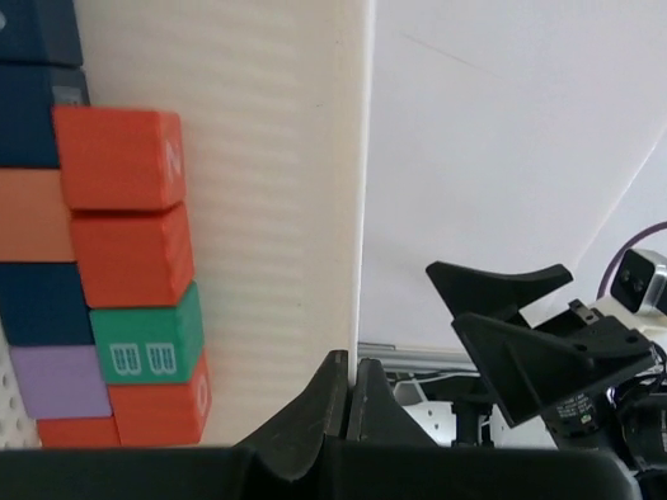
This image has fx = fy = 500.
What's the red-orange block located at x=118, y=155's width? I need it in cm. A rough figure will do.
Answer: That'd be about 4 cm.
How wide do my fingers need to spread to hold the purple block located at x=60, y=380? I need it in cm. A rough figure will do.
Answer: Around 4 cm, I'd say.
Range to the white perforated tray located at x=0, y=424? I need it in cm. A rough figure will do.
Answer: The white perforated tray located at x=0, y=424 sits about 20 cm away.
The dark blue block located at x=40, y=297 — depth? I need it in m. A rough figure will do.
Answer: It's about 0.20 m away.
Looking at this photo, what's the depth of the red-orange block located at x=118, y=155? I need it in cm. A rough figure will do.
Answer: 18 cm from the camera.
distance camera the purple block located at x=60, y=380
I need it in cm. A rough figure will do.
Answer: Somewhere near 22 cm.
